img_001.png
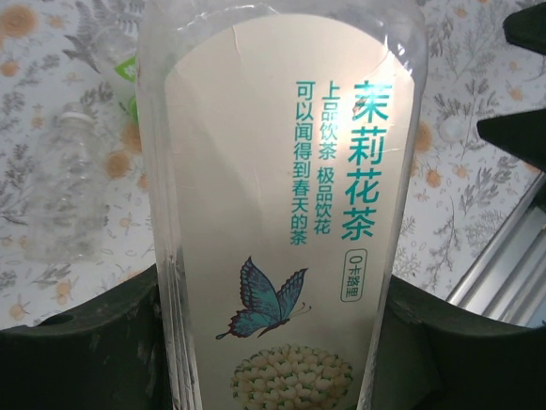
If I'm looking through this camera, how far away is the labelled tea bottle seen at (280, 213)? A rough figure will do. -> 0.07 m
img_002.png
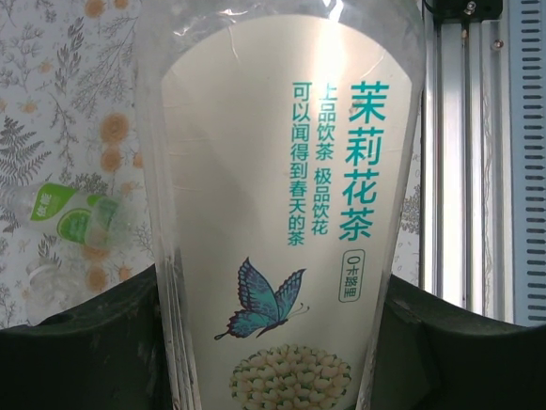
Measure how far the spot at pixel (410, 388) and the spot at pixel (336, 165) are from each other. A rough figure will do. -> 0.05 m
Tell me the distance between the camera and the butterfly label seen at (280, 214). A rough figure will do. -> 0.07 m
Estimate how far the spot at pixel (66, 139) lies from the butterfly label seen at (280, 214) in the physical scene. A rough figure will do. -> 0.49 m
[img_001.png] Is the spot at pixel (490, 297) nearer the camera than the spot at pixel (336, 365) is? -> nope
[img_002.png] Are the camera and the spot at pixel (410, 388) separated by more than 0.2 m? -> nope
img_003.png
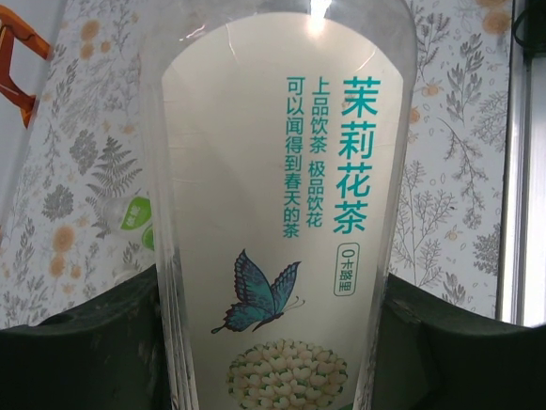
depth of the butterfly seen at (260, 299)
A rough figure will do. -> 0.08 m
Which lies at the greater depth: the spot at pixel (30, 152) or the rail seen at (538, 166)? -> the spot at pixel (30, 152)
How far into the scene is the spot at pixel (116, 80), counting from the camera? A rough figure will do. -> 0.58 m
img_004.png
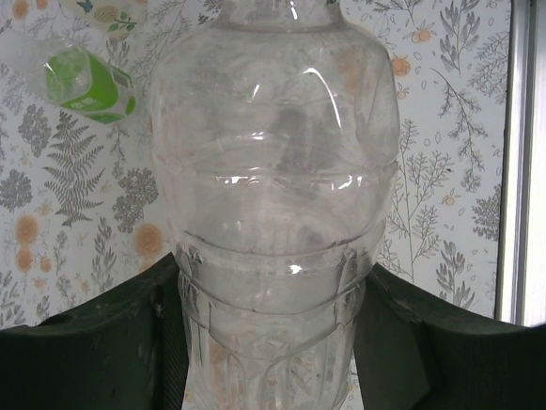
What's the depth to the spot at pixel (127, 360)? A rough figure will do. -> 0.07 m
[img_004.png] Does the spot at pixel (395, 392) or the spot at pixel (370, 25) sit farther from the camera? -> the spot at pixel (370, 25)
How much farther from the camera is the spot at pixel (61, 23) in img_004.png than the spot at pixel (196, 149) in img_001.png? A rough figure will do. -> 0.44 m
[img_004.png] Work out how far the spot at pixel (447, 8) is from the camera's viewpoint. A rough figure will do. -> 0.37 m
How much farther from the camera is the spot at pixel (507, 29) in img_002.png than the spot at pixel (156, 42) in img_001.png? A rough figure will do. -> 0.35 m
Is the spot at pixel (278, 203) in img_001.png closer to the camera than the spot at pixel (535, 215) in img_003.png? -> yep
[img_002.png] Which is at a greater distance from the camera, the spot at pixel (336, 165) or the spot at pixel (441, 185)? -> the spot at pixel (441, 185)
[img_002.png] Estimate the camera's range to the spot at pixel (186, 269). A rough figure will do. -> 0.08 m
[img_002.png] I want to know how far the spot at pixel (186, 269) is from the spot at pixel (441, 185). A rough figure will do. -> 0.38 m
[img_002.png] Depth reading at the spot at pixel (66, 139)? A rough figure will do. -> 0.47 m
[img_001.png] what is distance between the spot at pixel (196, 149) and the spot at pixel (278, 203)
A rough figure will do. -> 0.02 m
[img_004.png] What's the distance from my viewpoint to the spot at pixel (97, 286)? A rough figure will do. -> 0.47 m
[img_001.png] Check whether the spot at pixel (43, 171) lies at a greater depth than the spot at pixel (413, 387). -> yep
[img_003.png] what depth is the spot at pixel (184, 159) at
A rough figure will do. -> 0.07 m
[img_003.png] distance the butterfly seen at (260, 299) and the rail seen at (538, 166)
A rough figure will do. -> 0.42 m
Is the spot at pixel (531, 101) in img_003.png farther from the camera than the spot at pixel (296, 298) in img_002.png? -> yep
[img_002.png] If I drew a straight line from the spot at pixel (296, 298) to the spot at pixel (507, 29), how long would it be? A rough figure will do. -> 0.47 m
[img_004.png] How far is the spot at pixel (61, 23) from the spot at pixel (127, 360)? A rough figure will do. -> 0.58 m
